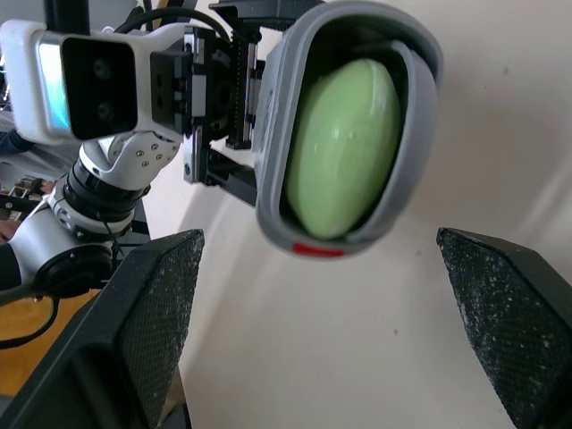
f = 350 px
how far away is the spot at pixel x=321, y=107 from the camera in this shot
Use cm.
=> Estimated at 7.8 centimeters.
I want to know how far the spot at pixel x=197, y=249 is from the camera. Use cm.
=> Approximately 9.8 centimeters.
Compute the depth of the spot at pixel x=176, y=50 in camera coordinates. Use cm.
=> 16.7 centimeters from the camera.
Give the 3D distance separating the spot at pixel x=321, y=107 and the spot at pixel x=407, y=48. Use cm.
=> Just about 2.2 centimeters.
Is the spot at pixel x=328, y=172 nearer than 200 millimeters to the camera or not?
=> Yes
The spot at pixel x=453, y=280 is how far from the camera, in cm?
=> About 9.4 centimeters.
